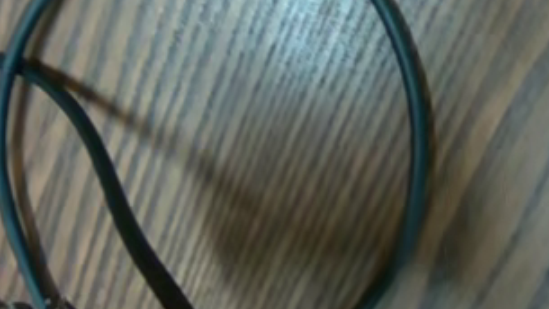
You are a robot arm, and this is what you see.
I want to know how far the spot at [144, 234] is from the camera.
15.8 cm

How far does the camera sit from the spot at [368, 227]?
14.0 cm

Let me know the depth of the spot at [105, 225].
16.2 cm

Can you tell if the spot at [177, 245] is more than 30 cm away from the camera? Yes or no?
no

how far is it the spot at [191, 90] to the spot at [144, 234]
4.1 cm

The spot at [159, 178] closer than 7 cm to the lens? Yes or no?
no

